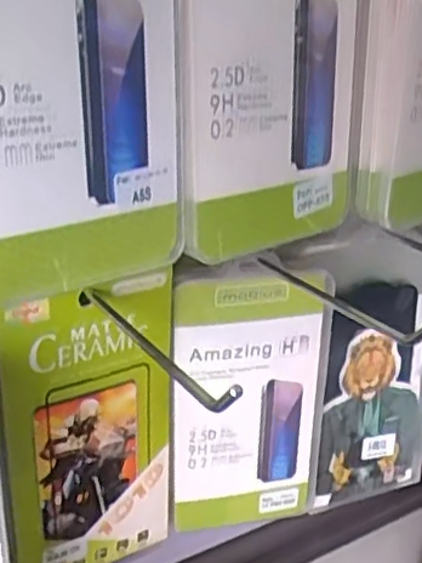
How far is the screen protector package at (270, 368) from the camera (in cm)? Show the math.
Edges: (250, 260), (250, 521)
Actual size ≈ 15.0 cm
Size in the image = 521 - 260 = 261 px
Focal length ≈ 730 px
Depth = focal length * actual size / size in the image = 730 * 15.0 / 261 = 42.0 cm
